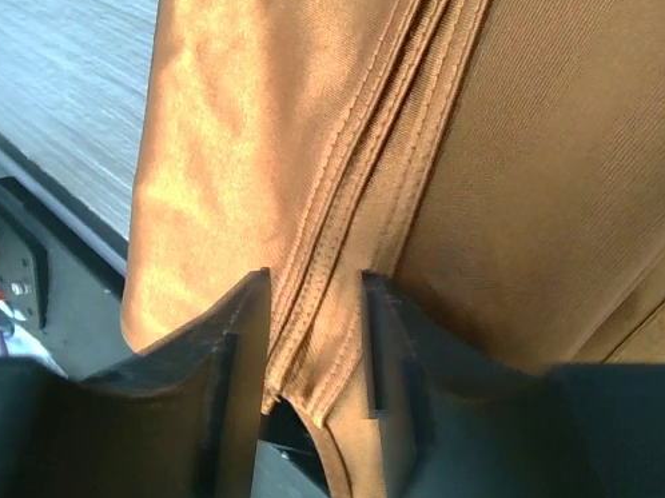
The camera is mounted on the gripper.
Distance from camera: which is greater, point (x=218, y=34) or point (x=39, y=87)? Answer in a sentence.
When point (x=218, y=34) and point (x=39, y=87) are compared by camera distance, the farther is point (x=39, y=87).
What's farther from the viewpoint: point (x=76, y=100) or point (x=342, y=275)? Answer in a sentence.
Of point (x=76, y=100) and point (x=342, y=275), the one sitting further away is point (x=76, y=100).
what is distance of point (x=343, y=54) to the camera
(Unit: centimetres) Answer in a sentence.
The camera sees point (x=343, y=54) at a depth of 12.9 centimetres.
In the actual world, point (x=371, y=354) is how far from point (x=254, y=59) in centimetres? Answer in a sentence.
The vector from point (x=371, y=354) to point (x=254, y=59) has a length of 8.9 centimetres.
